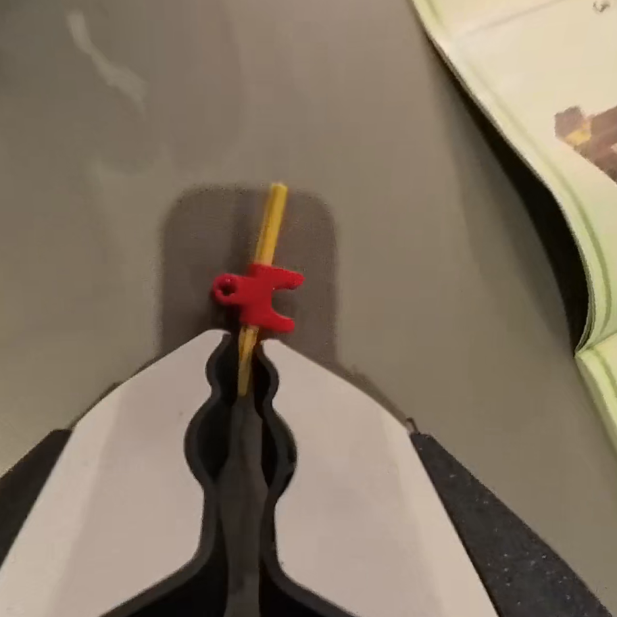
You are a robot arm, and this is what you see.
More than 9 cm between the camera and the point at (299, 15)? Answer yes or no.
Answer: yes
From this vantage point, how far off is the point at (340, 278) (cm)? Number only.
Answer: 16.2
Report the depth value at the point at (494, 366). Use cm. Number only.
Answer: 17.5
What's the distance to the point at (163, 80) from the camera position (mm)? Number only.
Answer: 154
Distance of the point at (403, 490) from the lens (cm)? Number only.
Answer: 8.3
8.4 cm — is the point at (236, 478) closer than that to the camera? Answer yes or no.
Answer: no
